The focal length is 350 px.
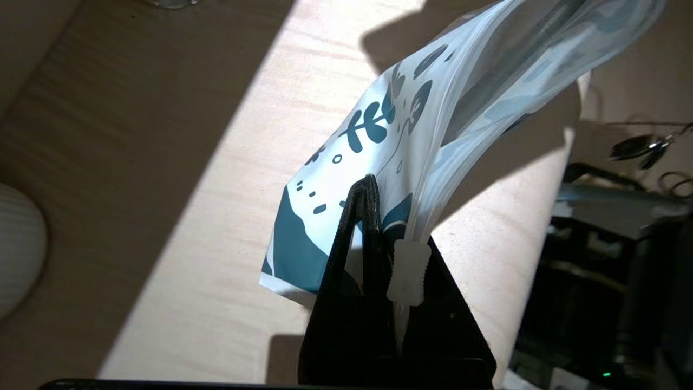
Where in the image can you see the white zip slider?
(409, 271)

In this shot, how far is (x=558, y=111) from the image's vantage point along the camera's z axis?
0.214 metres

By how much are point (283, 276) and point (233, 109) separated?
0.458 ft

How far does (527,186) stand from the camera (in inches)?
7.99

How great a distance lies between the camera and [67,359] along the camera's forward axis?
0.640 ft

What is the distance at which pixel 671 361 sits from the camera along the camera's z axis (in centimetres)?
29.6

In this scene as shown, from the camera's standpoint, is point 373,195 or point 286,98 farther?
point 286,98

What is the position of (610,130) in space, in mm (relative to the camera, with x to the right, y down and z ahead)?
(748, -196, 980)

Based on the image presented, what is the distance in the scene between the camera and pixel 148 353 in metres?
0.193

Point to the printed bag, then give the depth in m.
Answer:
(379, 141), 0.130 m

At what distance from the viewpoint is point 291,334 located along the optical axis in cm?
19.2

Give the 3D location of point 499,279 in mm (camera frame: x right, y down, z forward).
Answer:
(85, 44, 192)

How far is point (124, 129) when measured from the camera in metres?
0.228

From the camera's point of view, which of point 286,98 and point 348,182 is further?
point 286,98

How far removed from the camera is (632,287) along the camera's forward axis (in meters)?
0.397

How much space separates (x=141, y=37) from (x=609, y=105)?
1.183 metres

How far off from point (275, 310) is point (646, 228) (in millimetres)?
453

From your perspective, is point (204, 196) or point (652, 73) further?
point (652, 73)

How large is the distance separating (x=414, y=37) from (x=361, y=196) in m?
0.166
